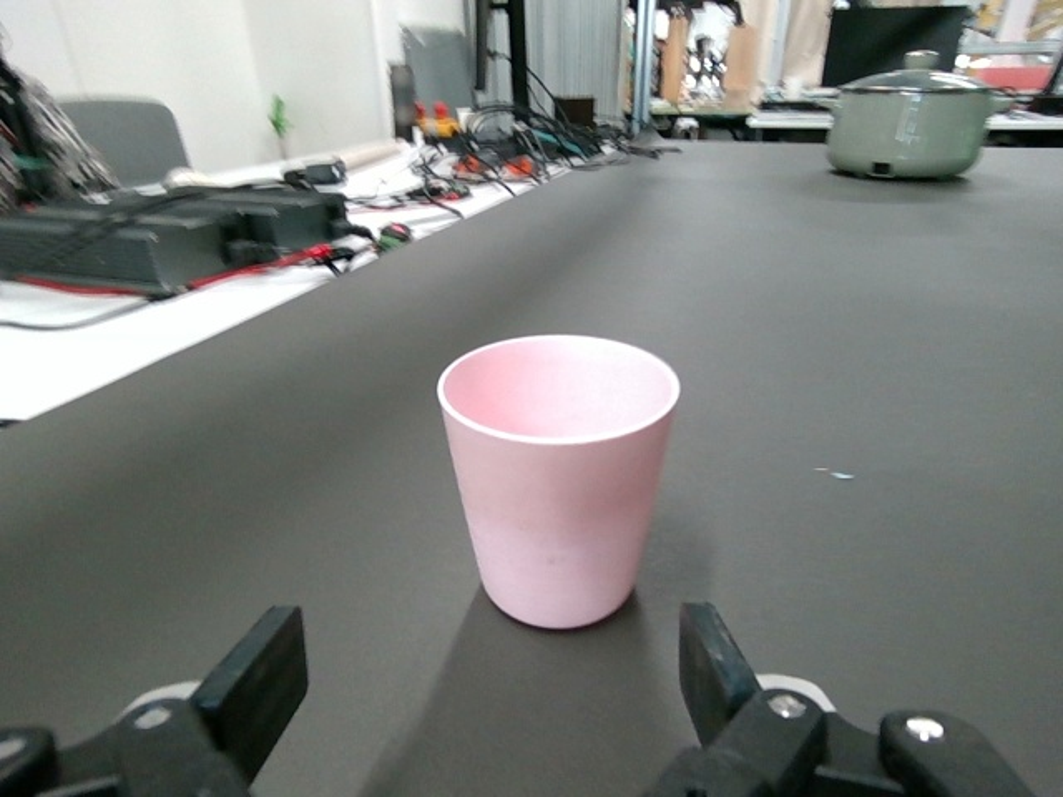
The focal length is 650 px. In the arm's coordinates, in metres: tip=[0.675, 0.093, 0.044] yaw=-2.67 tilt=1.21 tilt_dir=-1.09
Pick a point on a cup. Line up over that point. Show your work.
Cup: at (555, 419)
Going straight down, the gripper lands at: (505, 748)
Error right in the image ≈ 0.018 m
Error up in the image ≈ 0.093 m
Image right, in the arm's axes = (cos(yaw), sin(yaw)) = (cos(-2.67), sin(-2.67)) = (-0.891, -0.454)
Image up, in the arm's axes = (-sin(yaw), cos(yaw)) = (0.454, -0.891)
Move = error right × image right + error up × image up = 0.018 × (-0.891, -0.454) + 0.093 × (0.454, -0.891) = (0.026, -0.091) m
New position = tip + move = (0.675, 0.093) + (0.026, -0.091) = (0.701, 0.002) m
Length of the move = √(0.026² + (-0.091)²) = 0.095 m
Lined up to begin with (within 0.02 m)? 0.095 ≥ 0.02, so no
